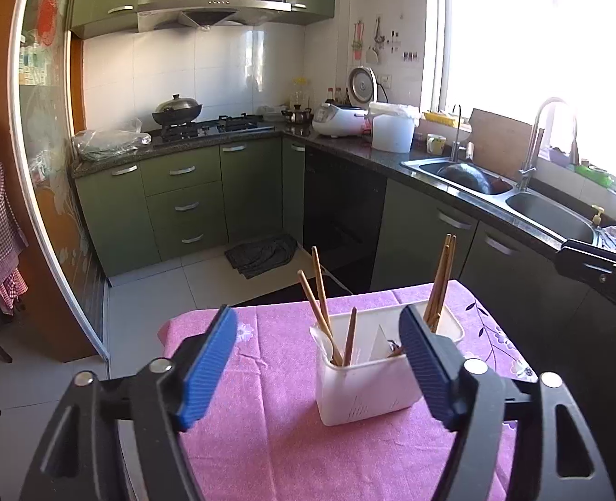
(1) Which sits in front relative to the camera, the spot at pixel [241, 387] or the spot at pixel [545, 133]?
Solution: spot at pixel [241, 387]
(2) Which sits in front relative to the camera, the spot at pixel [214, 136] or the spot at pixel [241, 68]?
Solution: spot at pixel [214, 136]
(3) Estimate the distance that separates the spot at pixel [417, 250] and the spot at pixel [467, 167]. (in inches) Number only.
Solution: 15.3
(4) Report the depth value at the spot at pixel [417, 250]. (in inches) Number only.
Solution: 38.8
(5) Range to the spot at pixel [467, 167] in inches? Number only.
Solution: 36.9
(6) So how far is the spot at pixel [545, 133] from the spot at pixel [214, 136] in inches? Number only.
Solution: 67.4
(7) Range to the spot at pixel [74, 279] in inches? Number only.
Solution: 38.1
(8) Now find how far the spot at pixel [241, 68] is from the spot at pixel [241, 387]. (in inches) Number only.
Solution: 83.4
